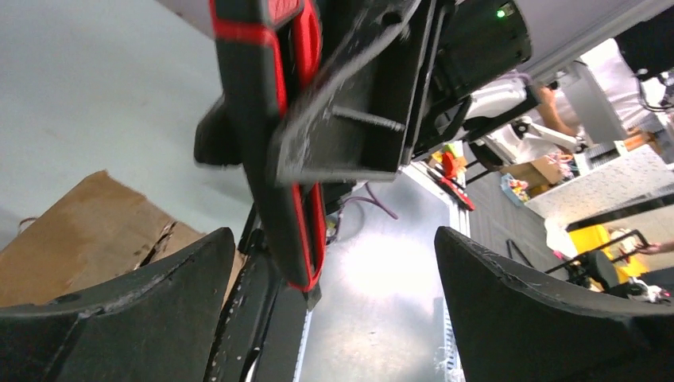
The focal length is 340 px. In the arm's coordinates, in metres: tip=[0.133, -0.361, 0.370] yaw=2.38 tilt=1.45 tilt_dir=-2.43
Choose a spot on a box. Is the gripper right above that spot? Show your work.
Box: at (104, 232)
Where the gripper would land: (320, 239)
Offset right in the image ≈ -0.079 m
Offset up in the image ≈ 0.031 m
Image right, in the arm's axes = (cos(yaw), sin(yaw)) = (cos(2.38), sin(2.38)) = (-0.724, 0.690)
Image up, in the arm's axes = (-sin(yaw), cos(yaw)) = (-0.690, -0.724)
Move = offset right · image right + offset up · image up = -0.079 · (-0.724, 0.690) + 0.031 · (-0.690, -0.724) = (0.036, -0.077) m
Target = tip + move = (0.133, -0.361) + (0.036, -0.077) = (0.169, -0.438) m
Length of the move = √(0.036² + (-0.077)²) = 0.085 m
Lined up (within 0.02 m)? 0.085 ≥ 0.02, so no
